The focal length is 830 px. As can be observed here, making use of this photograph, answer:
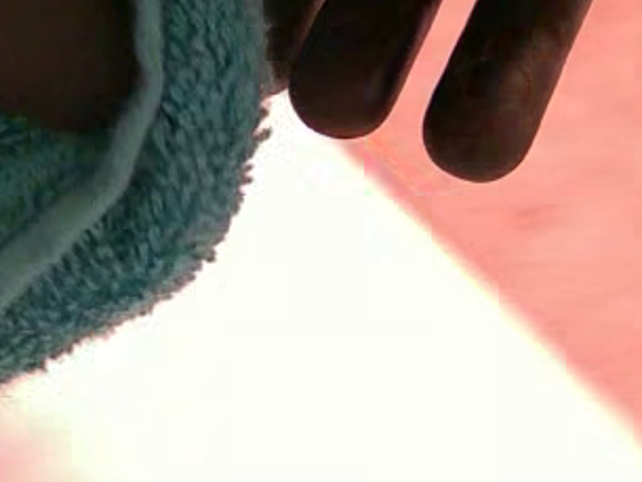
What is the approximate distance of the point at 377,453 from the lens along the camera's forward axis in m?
0.460

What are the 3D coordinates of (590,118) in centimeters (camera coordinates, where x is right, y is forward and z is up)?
(19.7, 63.3, 9.2)

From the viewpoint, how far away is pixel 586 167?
2.108 ft

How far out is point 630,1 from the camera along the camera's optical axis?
60.3cm

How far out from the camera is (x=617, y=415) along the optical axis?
0.666 m

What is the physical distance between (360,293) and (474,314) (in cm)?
11.7

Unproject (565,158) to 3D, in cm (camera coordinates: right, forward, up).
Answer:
(18.2, 64.7, 6.3)

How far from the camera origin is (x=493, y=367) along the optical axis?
0.597 meters

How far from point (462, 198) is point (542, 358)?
5.33 inches

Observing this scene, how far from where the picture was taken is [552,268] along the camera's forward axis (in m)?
0.670

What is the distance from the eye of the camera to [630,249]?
0.643 meters

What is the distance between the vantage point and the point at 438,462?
0.488 metres

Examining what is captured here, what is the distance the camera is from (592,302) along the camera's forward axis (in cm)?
66.4

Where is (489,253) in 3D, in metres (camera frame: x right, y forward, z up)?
(0.132, 0.687, -0.008)
